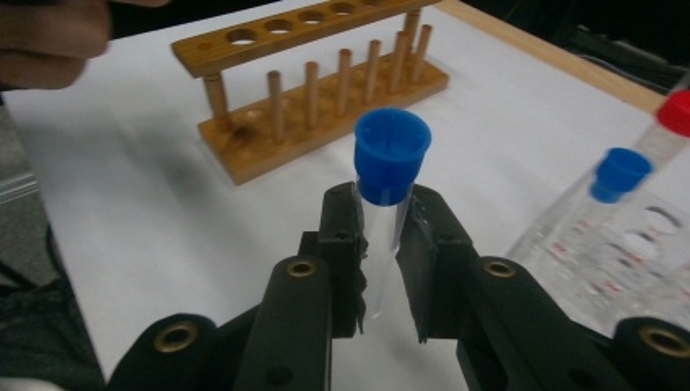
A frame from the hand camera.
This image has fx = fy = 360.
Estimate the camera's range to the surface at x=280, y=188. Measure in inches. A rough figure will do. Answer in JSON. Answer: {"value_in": 11}
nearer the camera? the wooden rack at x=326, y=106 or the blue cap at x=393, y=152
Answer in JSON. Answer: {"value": "blue cap"}
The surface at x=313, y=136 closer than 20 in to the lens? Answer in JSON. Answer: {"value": true}
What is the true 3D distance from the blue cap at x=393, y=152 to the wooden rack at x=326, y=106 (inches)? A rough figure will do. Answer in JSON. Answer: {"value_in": 10}
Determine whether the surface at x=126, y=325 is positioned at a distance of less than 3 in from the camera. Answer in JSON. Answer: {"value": false}
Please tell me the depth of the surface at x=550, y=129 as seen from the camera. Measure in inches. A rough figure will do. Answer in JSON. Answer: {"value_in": 13}
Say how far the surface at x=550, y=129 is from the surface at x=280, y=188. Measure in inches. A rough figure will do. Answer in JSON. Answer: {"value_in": 10}
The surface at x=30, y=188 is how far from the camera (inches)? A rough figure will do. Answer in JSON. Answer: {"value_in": 43}
